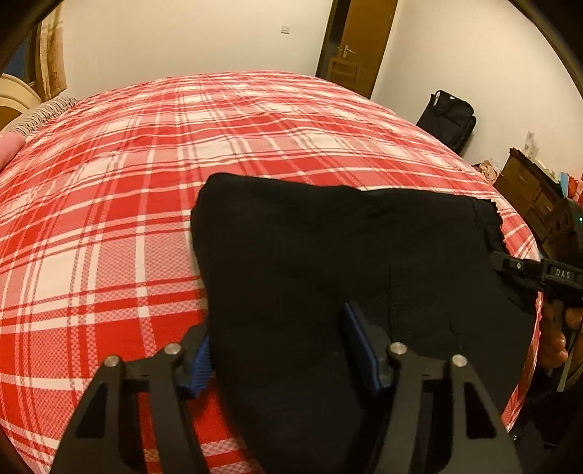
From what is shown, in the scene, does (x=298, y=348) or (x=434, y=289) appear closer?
(x=298, y=348)

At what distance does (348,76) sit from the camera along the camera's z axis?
172.4cm

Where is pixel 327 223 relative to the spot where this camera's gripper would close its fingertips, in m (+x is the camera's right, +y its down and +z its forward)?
(0.027, -0.050, 0.008)

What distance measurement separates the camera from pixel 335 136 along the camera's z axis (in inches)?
12.86

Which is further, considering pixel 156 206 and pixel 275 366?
pixel 156 206

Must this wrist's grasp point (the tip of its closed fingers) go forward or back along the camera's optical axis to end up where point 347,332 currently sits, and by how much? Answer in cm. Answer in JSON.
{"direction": "back", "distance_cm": 3.1}

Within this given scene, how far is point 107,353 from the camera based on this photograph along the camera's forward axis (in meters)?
0.084

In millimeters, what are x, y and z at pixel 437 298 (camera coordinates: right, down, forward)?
(98, 32, 117)

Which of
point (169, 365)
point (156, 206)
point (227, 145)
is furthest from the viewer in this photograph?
point (227, 145)

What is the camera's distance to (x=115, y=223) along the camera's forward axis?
0.475ft

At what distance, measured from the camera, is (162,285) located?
12.2cm

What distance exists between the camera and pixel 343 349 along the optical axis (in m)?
0.094

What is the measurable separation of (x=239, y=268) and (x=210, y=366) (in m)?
0.049

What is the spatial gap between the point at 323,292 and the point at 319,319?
0.049 ft

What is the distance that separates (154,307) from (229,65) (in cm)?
221.4

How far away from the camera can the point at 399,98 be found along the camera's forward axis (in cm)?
194.0

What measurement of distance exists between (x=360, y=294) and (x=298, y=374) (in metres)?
0.057

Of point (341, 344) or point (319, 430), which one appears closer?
point (319, 430)

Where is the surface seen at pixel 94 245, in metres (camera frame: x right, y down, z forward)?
(-0.147, -0.002, 0.126)

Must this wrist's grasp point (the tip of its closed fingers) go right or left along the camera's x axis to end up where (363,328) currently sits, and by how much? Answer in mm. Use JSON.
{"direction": "right", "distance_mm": 34}

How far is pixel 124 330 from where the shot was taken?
96 mm

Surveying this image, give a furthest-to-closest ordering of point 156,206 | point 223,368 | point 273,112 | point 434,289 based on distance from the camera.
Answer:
point 273,112 > point 156,206 > point 434,289 > point 223,368

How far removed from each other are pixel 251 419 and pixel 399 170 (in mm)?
339

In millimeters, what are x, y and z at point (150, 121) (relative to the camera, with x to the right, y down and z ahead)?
(-242, -228, 299)

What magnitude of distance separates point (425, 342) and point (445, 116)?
7.737 ft

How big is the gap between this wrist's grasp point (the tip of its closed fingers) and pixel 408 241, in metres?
0.096

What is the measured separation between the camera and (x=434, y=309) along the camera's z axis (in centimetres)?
11.3
